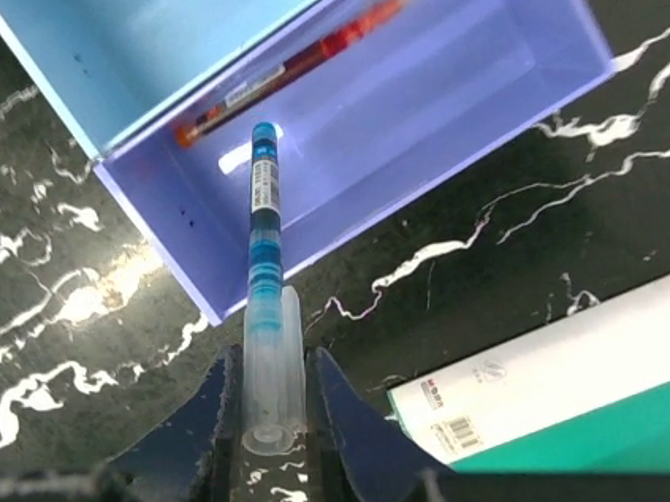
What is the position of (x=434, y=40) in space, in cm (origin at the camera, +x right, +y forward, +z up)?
(4.3, 27.5, 9.1)

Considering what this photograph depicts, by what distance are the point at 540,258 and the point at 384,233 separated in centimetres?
7.6

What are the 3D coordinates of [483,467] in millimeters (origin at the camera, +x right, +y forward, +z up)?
(78, 329, -115)

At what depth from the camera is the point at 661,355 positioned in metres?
0.30

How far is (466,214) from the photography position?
0.30m

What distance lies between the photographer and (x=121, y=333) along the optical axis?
0.32 m

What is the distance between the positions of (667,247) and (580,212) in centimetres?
4.5

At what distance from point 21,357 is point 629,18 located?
337 mm

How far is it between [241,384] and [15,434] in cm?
28.3

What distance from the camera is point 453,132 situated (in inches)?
10.37

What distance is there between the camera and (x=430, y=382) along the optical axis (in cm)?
31.6

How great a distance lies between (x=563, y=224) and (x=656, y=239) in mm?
45

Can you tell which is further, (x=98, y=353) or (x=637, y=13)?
(x=98, y=353)

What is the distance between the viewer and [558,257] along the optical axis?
1.001ft

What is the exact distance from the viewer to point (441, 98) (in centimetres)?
28.1

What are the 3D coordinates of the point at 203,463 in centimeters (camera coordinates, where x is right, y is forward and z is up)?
(-1.7, 7.7, -2.7)

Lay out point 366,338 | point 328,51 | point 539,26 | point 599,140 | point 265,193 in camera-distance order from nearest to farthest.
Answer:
point 265,193, point 539,26, point 328,51, point 599,140, point 366,338

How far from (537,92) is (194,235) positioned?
146 millimetres

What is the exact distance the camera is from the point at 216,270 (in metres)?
0.26

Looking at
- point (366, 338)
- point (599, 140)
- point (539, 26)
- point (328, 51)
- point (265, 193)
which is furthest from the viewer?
point (366, 338)

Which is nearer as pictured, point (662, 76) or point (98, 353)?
point (662, 76)

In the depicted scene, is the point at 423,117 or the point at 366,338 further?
the point at 366,338

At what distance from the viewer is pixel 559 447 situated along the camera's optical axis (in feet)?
1.06
